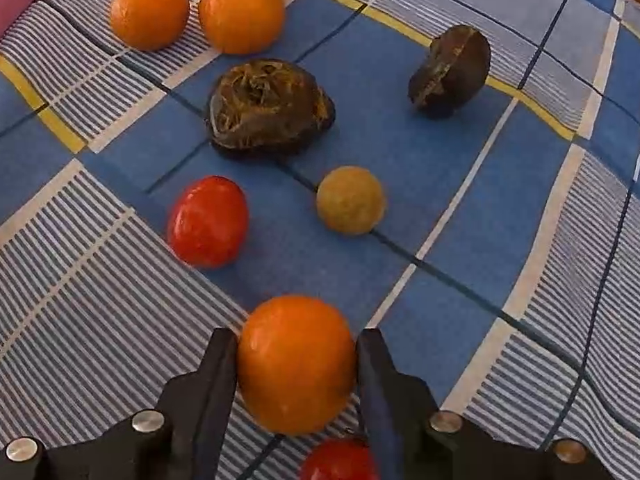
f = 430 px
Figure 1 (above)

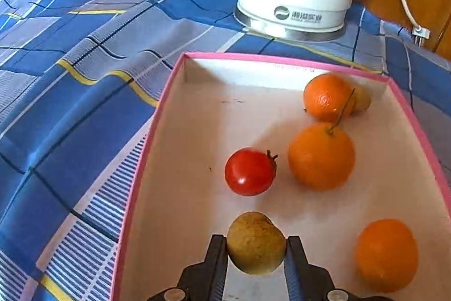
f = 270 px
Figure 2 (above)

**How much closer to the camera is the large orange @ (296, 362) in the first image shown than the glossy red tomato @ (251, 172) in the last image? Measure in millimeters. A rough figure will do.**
44 mm

